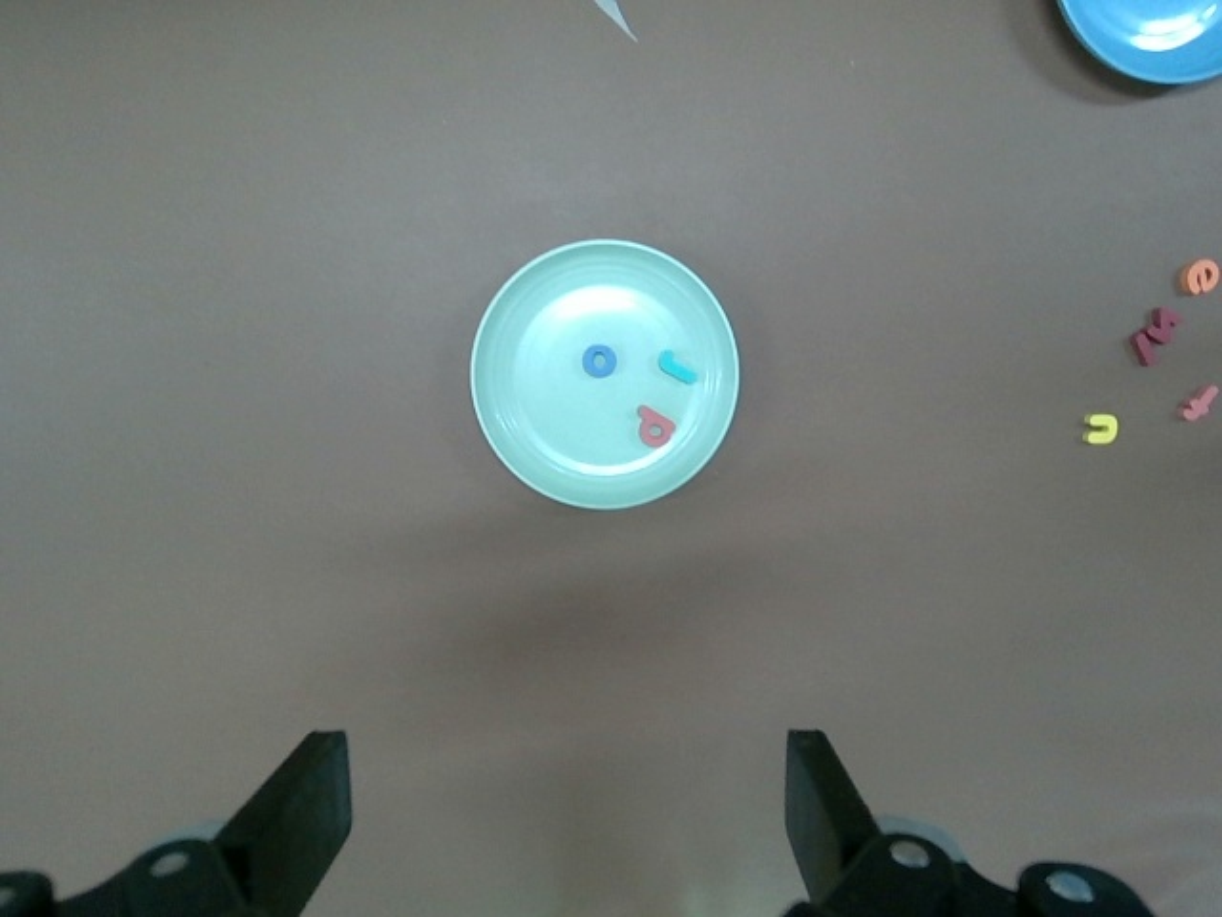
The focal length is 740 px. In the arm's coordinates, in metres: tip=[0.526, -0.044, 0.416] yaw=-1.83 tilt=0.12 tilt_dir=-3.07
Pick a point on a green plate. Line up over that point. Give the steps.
Green plate: at (550, 430)
Spot straight below the gripper: (581, 437)
Offset right in the picture ≈ -0.023 m
Offset up in the picture ≈ 0.006 m
Picture right, in the arm's axes = (cos(yaw), sin(yaw)) = (cos(-1.83), sin(-1.83)) = (-0.256, -0.967)
Picture up, in the arm's axes = (-sin(yaw), cos(yaw)) = (0.967, -0.256)
Move = offset right × picture right + offset up × picture up = -0.023 × (-0.256, -0.967) + 0.006 × (0.967, -0.256) = (0.012, 0.021) m
Target = tip + move = (0.526, -0.044) + (0.012, 0.021) = (0.538, -0.023) m
Distance to move = √(0.012² + 0.021²) = 0.024 m
Lined up before the move (within 0.02 m)? 0.024 ≥ 0.02, so no
